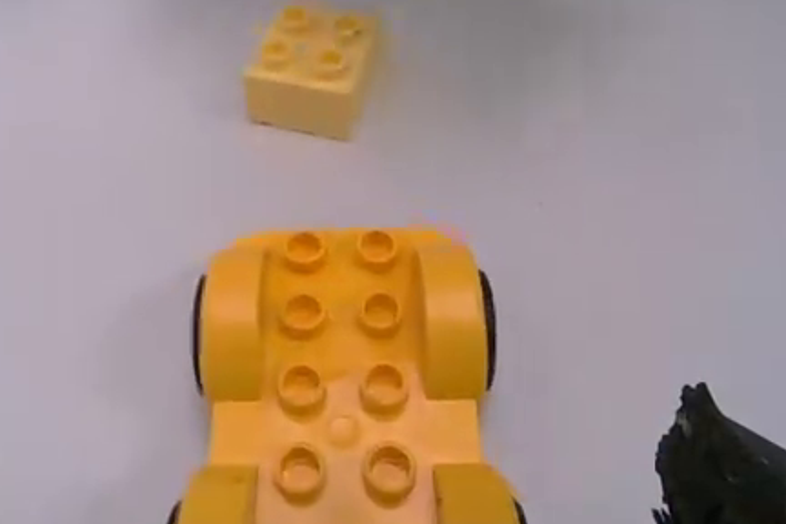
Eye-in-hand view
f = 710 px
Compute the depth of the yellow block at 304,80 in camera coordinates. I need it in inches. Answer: Estimated at 7.8 in.
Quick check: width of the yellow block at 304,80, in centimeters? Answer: That'd be about 3.2 cm.
